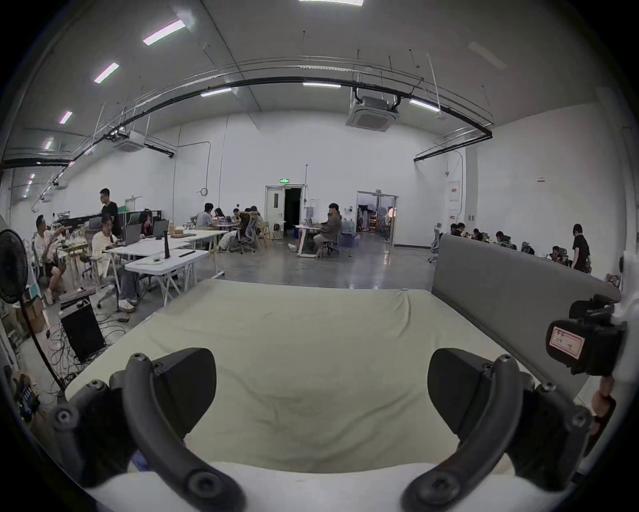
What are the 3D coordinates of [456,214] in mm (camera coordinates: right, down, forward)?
(5539, -1703, 6319)

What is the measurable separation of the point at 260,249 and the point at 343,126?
18.356ft

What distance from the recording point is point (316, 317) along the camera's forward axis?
3.450ft

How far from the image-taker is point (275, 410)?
452mm

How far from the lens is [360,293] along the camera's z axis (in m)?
1.416

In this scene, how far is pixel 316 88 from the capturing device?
4567mm

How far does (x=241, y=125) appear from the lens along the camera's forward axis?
6.099 m

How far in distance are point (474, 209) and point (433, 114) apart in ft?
13.001

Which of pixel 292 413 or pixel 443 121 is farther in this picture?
pixel 443 121

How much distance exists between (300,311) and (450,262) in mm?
1176

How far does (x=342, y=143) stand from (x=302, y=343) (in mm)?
7424

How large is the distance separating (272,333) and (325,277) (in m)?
2.591

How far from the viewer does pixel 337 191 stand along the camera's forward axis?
22.511ft

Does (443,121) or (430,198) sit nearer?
(443,121)

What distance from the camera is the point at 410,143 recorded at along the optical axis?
640.9 cm

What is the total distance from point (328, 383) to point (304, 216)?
669.3 centimetres

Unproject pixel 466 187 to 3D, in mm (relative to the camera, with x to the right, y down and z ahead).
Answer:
(5702, -2692, 5630)

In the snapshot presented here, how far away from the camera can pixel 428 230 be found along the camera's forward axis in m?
7.223

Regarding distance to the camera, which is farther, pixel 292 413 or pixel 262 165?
pixel 262 165

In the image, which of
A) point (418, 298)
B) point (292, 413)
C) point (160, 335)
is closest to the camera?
point (292, 413)

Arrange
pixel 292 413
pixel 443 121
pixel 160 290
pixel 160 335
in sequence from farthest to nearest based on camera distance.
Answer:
pixel 443 121
pixel 160 290
pixel 160 335
pixel 292 413

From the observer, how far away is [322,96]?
5006 millimetres

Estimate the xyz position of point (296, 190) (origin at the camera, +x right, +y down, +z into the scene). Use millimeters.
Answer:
(-906, -2539, 7002)
